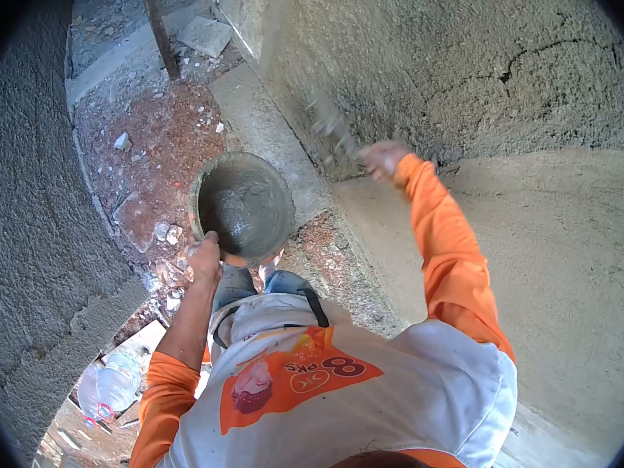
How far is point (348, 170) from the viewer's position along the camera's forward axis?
896 mm

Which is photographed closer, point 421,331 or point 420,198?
point 421,331

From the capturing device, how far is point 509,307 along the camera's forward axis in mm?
439

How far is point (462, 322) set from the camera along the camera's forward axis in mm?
235

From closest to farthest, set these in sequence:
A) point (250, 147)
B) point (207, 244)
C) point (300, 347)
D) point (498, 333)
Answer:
1. point (498, 333)
2. point (300, 347)
3. point (207, 244)
4. point (250, 147)

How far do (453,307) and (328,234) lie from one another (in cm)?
103.4

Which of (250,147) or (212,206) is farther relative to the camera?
(250,147)

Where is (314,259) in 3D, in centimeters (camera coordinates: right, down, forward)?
(1.5, 14.0, 130.6)

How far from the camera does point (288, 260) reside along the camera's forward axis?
128.8 cm

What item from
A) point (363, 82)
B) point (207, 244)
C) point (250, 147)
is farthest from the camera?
point (250, 147)

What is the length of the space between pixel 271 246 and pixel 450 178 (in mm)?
430

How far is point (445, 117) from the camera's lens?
0.381 metres

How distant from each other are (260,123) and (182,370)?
113.6cm

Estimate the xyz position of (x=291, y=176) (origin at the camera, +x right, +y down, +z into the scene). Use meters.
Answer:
(-0.106, -0.296, 1.204)

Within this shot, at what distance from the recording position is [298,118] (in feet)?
3.351

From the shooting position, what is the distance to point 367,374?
0.708ft

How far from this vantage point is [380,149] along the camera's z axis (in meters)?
0.435

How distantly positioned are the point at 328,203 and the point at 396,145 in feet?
2.679

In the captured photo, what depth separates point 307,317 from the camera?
1.411 ft

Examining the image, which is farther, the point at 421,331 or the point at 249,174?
the point at 249,174

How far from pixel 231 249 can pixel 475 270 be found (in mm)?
547

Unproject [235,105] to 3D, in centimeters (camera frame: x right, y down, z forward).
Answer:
(-39.8, -66.6, 106.5)

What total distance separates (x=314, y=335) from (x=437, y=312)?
0.186m
